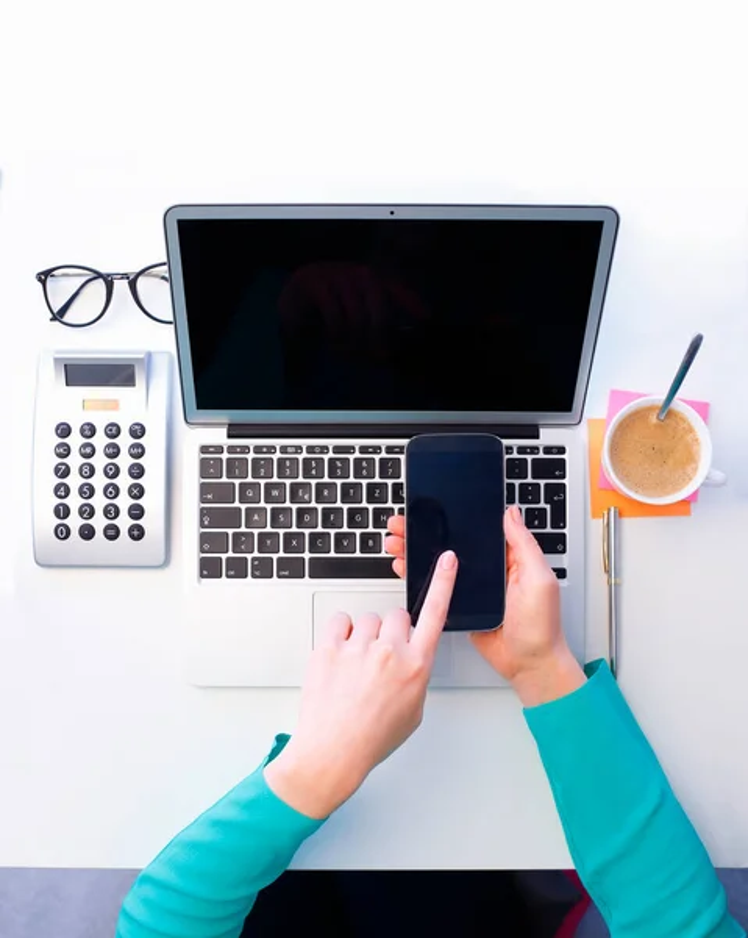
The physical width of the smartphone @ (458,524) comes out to 7.1 cm.
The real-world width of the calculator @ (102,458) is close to 10.1 cm.
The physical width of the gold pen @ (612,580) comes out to 0.8 cm.
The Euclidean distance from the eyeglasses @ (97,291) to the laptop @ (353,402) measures 22.8 cm.
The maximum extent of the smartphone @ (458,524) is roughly 14.4 cm.
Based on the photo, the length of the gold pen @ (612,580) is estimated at 12.8 cm.
